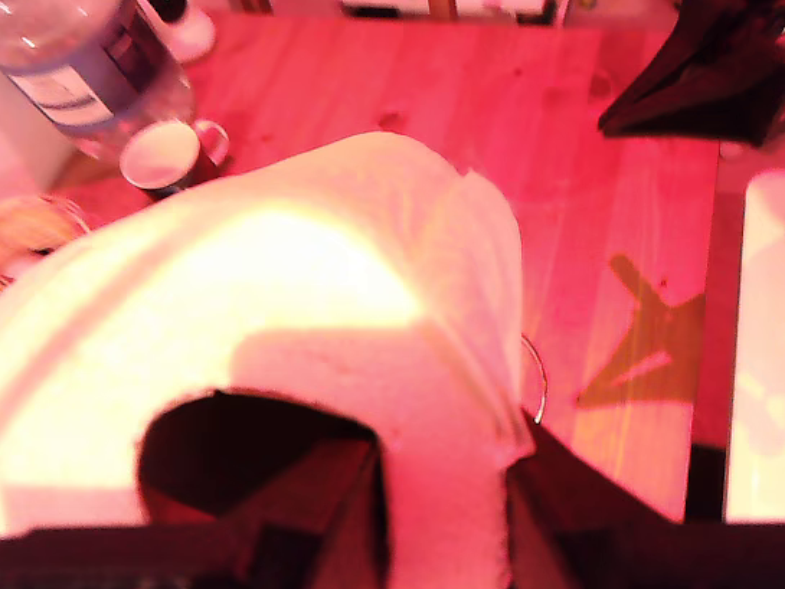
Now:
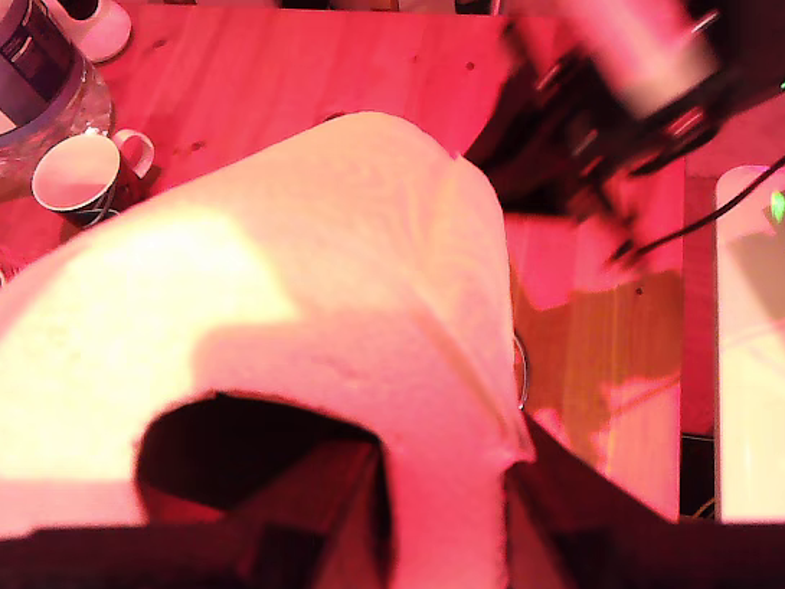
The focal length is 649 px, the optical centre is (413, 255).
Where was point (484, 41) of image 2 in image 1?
[532, 49]
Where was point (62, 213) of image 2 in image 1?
[146, 191]
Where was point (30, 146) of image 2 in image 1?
[122, 132]
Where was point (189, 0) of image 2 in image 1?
[267, 10]
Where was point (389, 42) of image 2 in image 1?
[444, 50]
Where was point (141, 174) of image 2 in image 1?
[216, 162]
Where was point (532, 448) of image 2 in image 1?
on the gripper
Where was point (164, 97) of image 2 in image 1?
[240, 95]
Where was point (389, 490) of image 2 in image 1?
on the gripper
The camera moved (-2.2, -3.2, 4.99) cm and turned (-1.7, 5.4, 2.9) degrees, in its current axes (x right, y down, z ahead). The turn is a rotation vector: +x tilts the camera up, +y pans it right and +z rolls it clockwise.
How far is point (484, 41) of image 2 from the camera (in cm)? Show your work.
Match in image 1: (532, 49)
Lens distortion: small
Corrected for the turn = (532, 49) rotated by (1.7, -5.4, -2.9) degrees = (460, 26)
Disparity in x = 460 - 484 = -24 px
Pixels from centre = 460 - 413 = 47 px
Depth = (focal length × move right - pixels from centre × move ahead) / disparity = (649 × (-2.2) - 47 × 4.99) / (-24) = (-1427.8 - 234.53) / (-24) = -1662.33 / (-24) = 69.3 cm
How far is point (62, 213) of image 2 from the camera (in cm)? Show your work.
Match in image 1: (146, 191)
Lens distortion: small
Corrected for the turn = (146, 191) rotated by (1.7, -5.4, -2.9) degrees = (67, 184)
Disparity in y = 184 - 213 = -29 px
Pixels from centre = 184 - 255 = -71 px
Depth = (focal length × move down - pixels from centre × move ahead) / disparity = (649 × (-3.2) - (-71) × 4.99) / (-29) = (-2076.8 - (-354.29)) / (-29) = -1722.51 / (-29) = 59.4 cm
